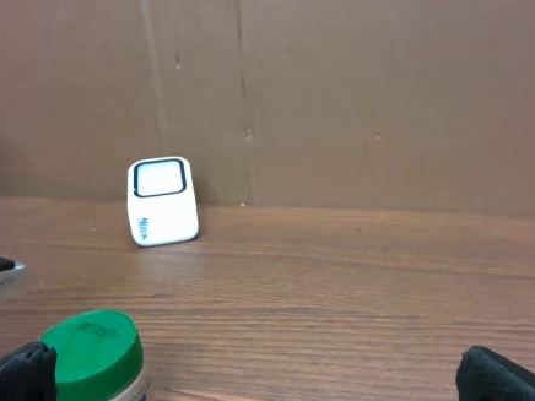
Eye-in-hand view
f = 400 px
How wide must the gripper open to fit around the scanner near (163, 202)? Reply in plain English. Looks like 9.2 centimeters.
If you measured from the camera, would the jar near (98, 373) or the scanner near (163, 202) be closer? Reply in plain English. The closer one is the jar.
